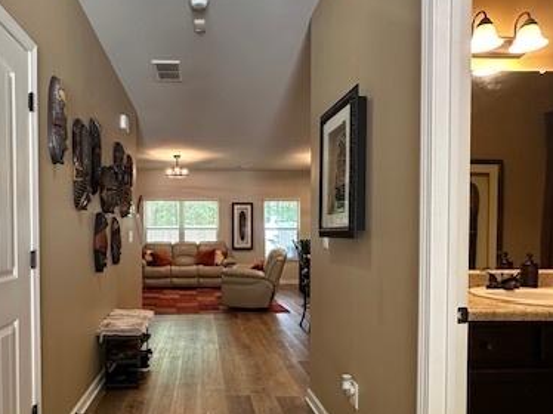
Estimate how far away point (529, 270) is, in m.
2.049
